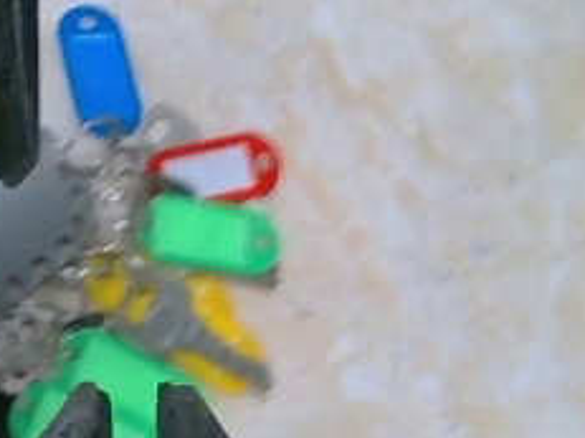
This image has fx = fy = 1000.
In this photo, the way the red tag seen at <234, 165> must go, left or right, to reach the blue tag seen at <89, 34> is left.
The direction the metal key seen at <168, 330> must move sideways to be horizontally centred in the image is right.
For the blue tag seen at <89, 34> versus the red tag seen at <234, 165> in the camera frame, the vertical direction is up.
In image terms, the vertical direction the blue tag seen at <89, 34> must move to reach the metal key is down.
